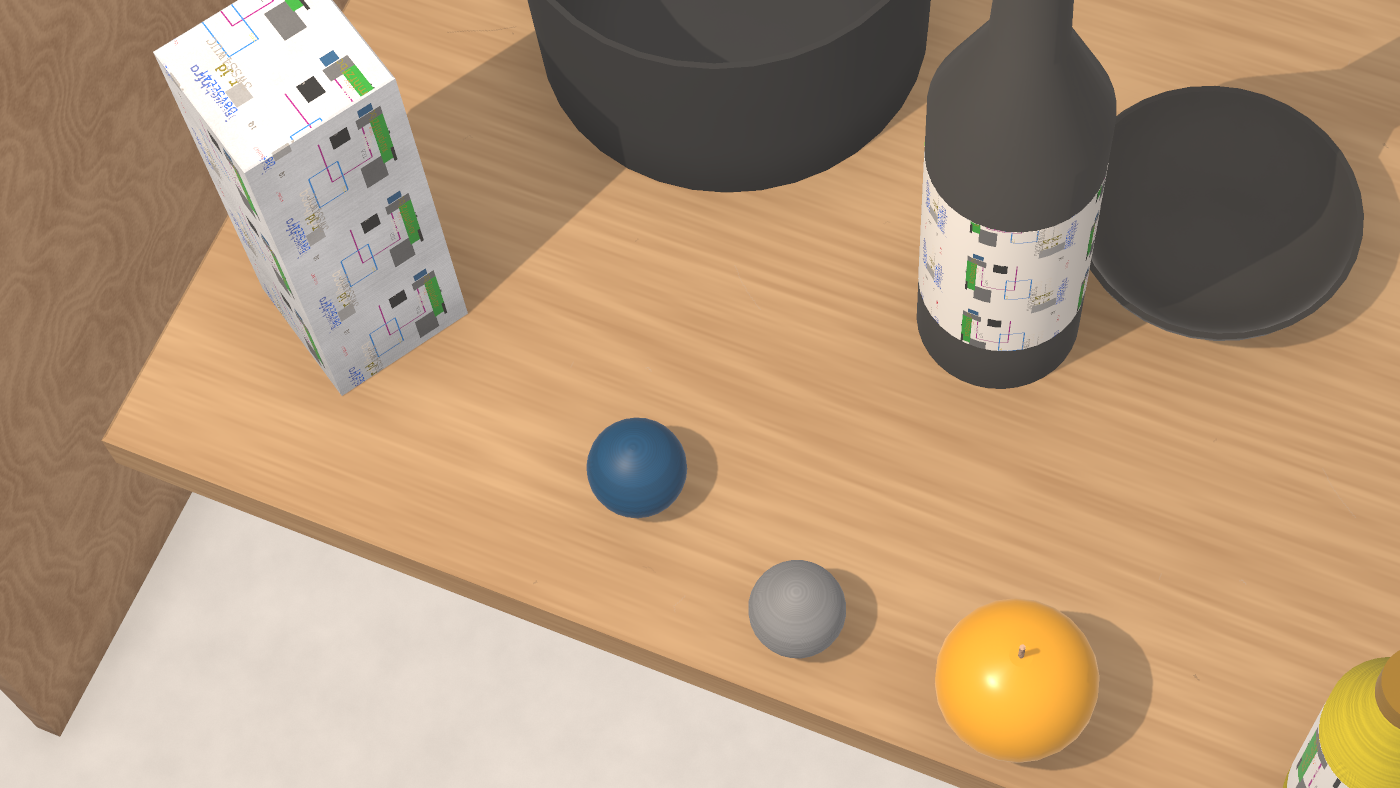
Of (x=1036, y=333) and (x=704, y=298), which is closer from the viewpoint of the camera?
(x=1036, y=333)

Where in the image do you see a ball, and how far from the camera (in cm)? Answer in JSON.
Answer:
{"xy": [636, 467], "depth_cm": 110.5}

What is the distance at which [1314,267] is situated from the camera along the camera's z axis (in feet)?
3.813

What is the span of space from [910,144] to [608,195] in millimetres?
149

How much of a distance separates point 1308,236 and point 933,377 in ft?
0.618

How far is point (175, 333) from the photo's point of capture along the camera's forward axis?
119.6 centimetres

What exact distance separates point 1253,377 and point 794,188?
9.25 inches

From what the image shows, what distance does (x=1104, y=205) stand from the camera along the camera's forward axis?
1182 mm

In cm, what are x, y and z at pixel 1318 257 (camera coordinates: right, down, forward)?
(28.7, -6.3, 116.4)

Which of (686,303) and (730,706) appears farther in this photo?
(730,706)

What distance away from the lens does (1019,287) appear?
1.068 meters

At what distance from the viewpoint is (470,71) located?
1.249 m

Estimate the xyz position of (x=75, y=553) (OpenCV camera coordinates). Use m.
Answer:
(-0.453, 0.116, 1.822)

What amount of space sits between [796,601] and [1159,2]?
1.241 feet

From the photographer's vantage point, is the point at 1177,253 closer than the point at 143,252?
Yes

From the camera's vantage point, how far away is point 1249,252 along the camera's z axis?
1178 mm

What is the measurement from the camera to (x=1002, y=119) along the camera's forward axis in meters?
0.972

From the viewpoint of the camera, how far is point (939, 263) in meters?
1.082
